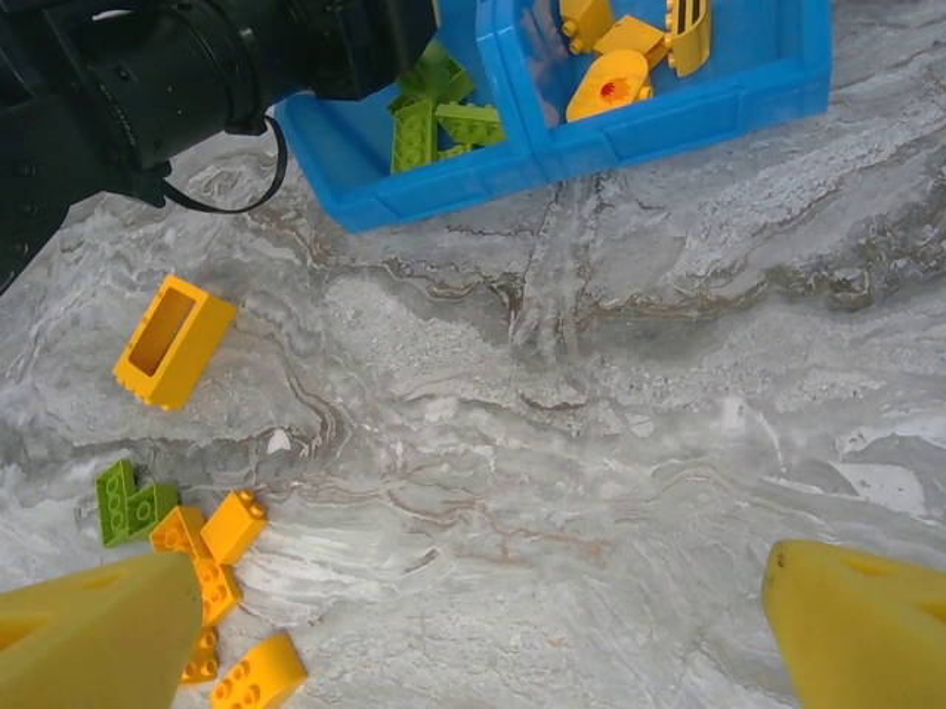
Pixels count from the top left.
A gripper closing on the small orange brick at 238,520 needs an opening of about 1.8 inches.
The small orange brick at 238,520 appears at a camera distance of 15.3 inches.
